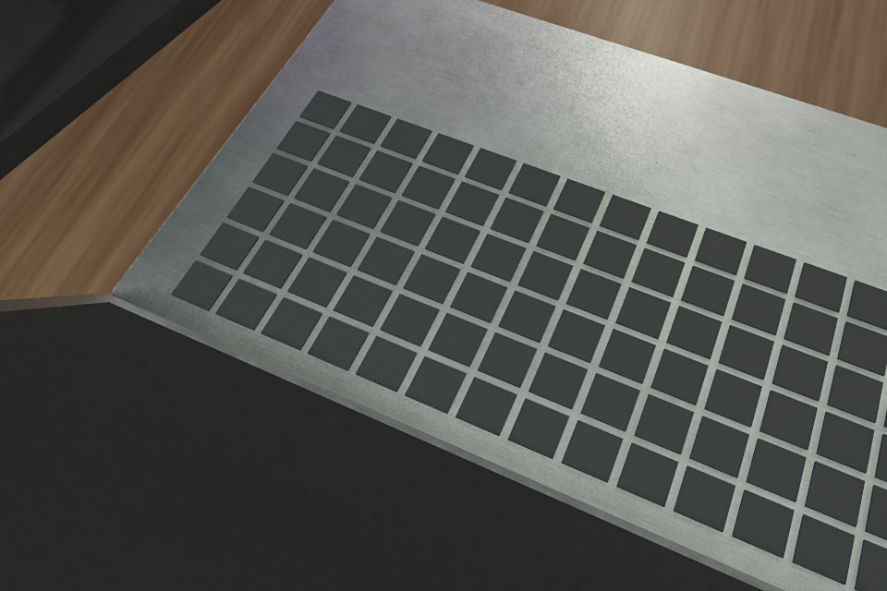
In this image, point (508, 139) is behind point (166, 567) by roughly 187 mm.
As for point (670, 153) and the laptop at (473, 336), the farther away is point (670, 153).
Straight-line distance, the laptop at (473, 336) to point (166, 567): 157 mm.
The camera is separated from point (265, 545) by 153 mm.
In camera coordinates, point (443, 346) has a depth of 274 mm.
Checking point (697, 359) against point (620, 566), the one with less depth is point (620, 566).
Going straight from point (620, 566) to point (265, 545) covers 101 mm.
